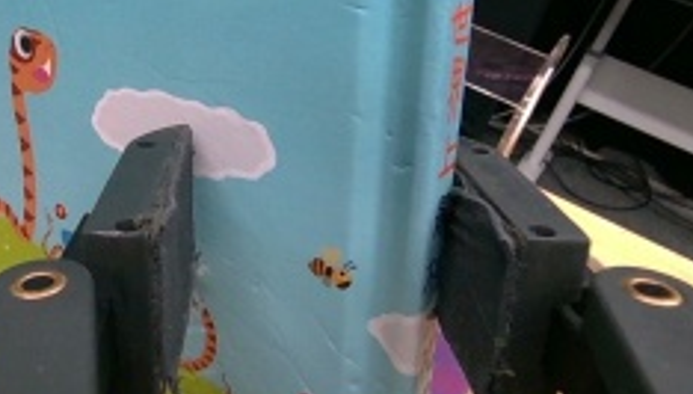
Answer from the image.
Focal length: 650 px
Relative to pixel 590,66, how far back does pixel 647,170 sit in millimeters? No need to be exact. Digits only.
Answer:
377
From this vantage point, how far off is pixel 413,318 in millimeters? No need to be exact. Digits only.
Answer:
91
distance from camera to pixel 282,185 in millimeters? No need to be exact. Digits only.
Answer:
90
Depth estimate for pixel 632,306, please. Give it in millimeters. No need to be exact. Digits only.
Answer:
73
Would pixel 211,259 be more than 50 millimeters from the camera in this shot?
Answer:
yep
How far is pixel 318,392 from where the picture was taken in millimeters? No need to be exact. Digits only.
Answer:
97
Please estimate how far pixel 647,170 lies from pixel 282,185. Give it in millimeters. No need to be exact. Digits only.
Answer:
2247
